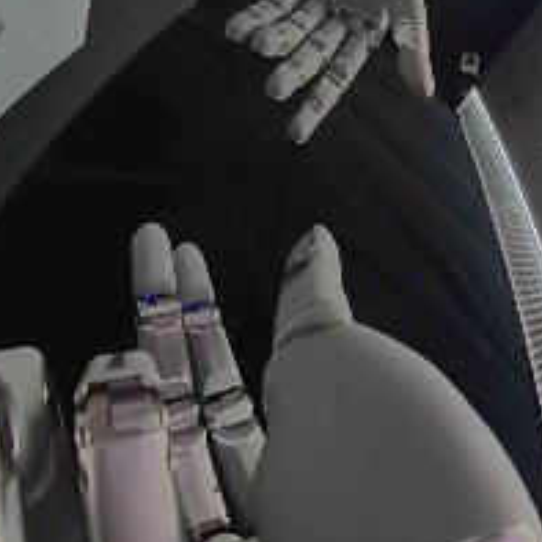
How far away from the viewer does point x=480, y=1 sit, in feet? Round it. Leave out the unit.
8
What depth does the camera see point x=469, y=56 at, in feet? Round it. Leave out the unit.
9
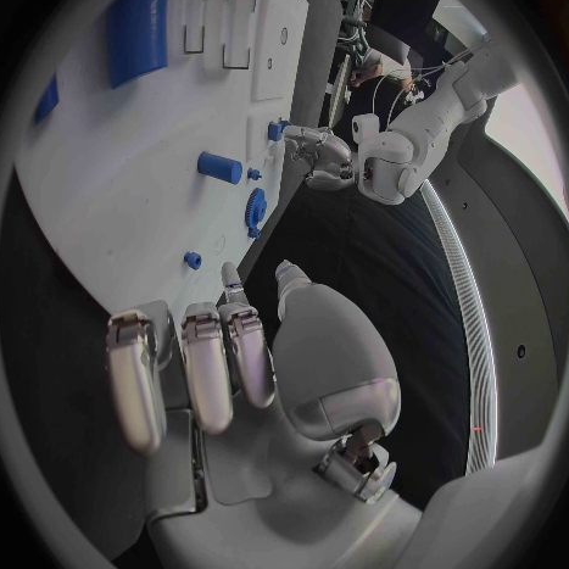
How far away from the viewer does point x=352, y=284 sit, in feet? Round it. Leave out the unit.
3
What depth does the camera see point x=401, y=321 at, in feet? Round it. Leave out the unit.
3
